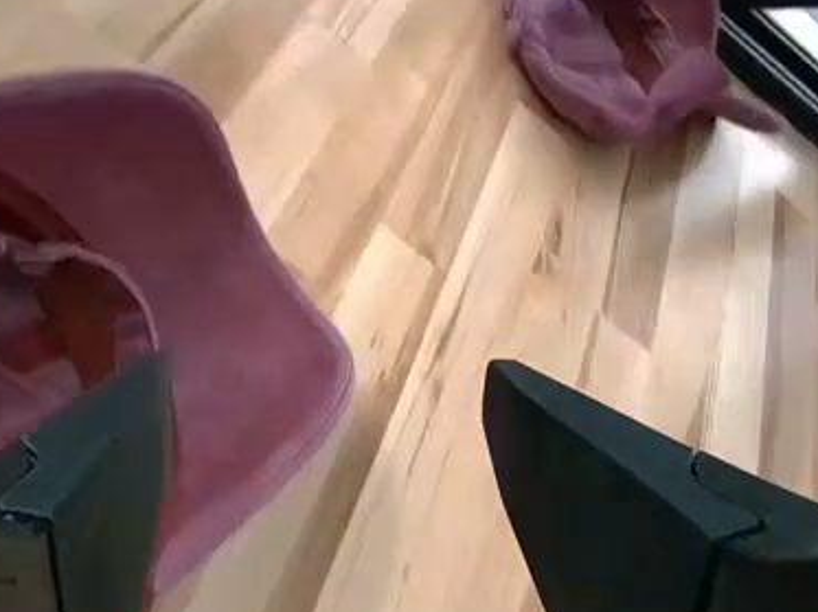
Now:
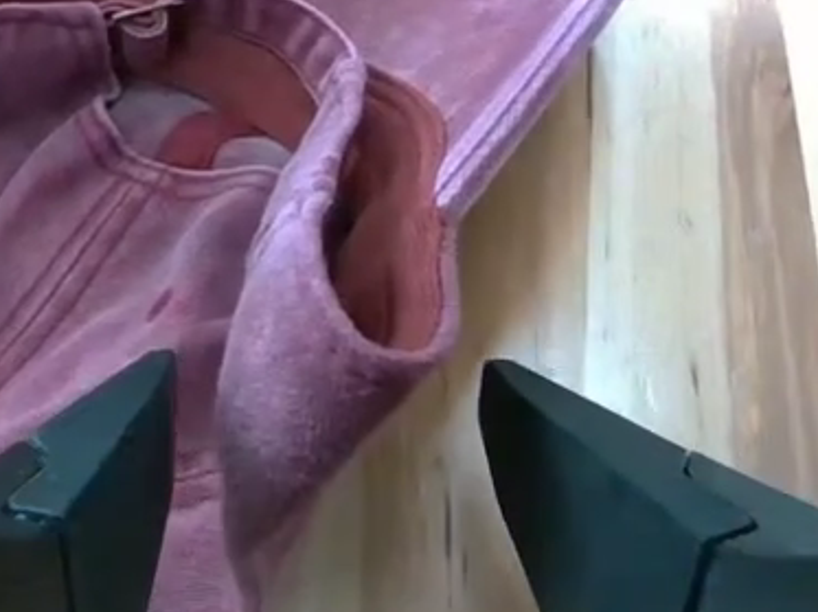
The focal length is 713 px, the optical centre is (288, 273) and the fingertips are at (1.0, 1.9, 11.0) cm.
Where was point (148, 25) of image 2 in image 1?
[32, 267]
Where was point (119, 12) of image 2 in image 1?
[18, 255]
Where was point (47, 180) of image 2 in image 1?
out of view
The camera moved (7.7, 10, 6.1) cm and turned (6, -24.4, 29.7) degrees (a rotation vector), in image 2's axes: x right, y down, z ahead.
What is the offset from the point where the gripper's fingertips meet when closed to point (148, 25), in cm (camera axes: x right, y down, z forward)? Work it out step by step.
Same point in image 1: (32, 267)
Lens distortion: small
Without the rotation = (32, 267) rotated by (-6, 24.4, -29.7) degrees = (380, 385)
Disparity in y = 385 - 25 = 360 px
Pixels from centre = 385 - 273 = 112 px
Depth = (focal length * move down - pixels from centre * move ahead) / disparity = (713 * 10 - 112 * 6.1) / 360 = (7130 - 683.2) / 360 = 6446.8 / 360 = 17.9 cm
Right of the camera = (x - centre x) * depth / focal length = (148 - 288) * 17.9 / 713 = -3.5 cm
Down from the camera = (y - centre y) * depth / focal length = (25 - 273) * 17.9 / 713 = -6.2 cm
From the fingertips = (right, down, depth) - fingertips = (-3.5, -6.2, 17.9) - (1.0, 1.9, 11.0) = (-4.5, -8.1, 6.9) cm
Between the fingers? no
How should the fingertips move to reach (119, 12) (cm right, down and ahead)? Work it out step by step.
Same point in image 1: (18, 255)
Lens distortion: small
Without the rotation = (18, 255) rotated by (-6, 24.4, -29.7) degrees = (364, 380)
Disparity in y = 380 - 12 = 368 px
Pixels from centre = 380 - 273 = 107 px
Depth = (focal length * move down - pixels from centre * move ahead) / disparity = (713 * 10 - 107 * 6.1) / 368 = (7130 - 652.7) / 368 = 6477.3 / 368 = 17.6 cm
Right of the camera = (x - centre x) * depth / focal length = (119 - 288) * 17.6 / 713 = -4.2 cm
Down from the camera = (y - centre y) * depth / focal length = (12 - 273) * 17.6 / 713 = -6.4 cm
From the fingertips = (right, down, depth) - fingertips = (-4.2, -6.4, 17.6) - (1.0, 1.9, 11.0) = (-5.2, -8.3, 6.6) cm
Between the fingers? no
